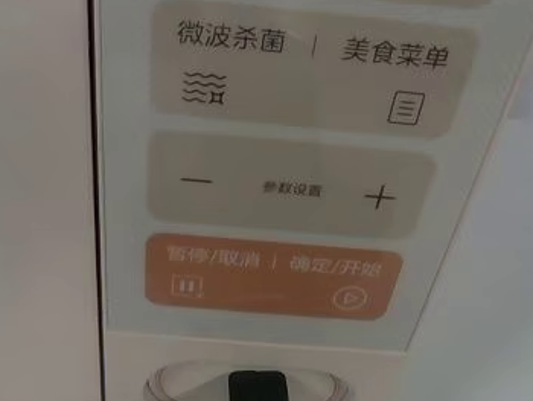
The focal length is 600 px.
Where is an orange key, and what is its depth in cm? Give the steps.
Location: (274, 281)
Endpoints: (145, 267), (394, 288)
Apparent span = √((394 − 145)² + (288 − 267)²) = 250 px
Physical span ≈ 5.8 cm
Depth = focal length × physical span ÷ apparent span = 600 × 5.8 ÷ 250 = 13.9 cm
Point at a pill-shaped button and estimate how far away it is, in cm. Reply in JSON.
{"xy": [185, 389], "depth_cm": 16.4}
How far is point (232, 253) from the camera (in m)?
0.13
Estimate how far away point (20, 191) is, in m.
0.13
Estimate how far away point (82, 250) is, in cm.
13.5
